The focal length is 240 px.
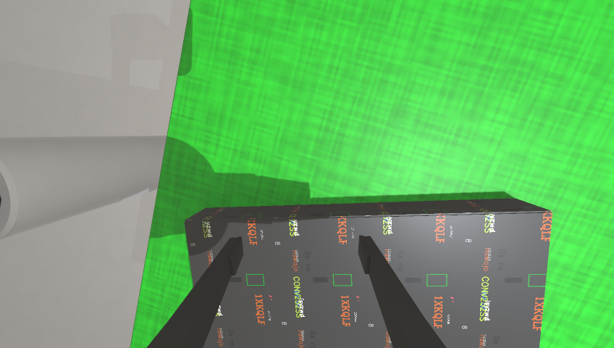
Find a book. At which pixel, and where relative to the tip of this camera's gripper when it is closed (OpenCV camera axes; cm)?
(329,292), offset (1.9, 4.7, 4.7)

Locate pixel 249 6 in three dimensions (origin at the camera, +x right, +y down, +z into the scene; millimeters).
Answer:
(-41, -120, 175)

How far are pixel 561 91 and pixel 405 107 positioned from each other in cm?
10.1

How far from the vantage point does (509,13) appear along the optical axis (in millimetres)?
160

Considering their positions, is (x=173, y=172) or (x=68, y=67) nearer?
(x=173, y=172)

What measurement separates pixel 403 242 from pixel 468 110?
103mm

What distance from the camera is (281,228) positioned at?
0.167 m

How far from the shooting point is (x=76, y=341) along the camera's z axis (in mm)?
1095

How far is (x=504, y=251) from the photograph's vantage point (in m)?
0.154

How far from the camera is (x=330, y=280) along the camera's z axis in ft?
0.555

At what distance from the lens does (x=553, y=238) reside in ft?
0.589

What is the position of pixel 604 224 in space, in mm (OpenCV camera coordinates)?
(213, 36, 175)

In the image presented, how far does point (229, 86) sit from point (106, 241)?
116.4 cm

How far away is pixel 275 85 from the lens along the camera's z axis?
0.182 metres

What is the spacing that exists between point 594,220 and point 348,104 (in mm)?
194

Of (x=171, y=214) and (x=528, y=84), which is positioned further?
(x=171, y=214)

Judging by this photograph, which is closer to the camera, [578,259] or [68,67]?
[578,259]

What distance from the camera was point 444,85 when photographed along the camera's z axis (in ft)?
0.559
